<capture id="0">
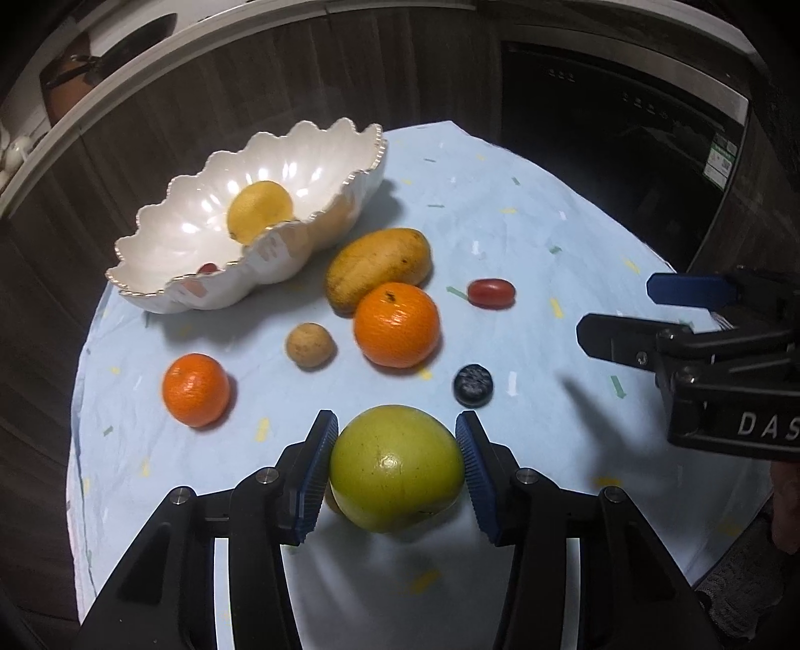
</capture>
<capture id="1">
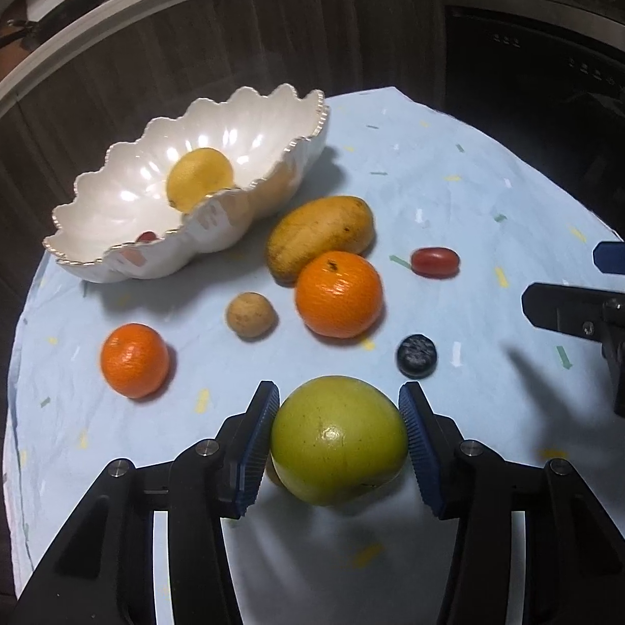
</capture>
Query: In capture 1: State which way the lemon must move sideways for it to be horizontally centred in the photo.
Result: Right
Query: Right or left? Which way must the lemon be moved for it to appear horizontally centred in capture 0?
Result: Right
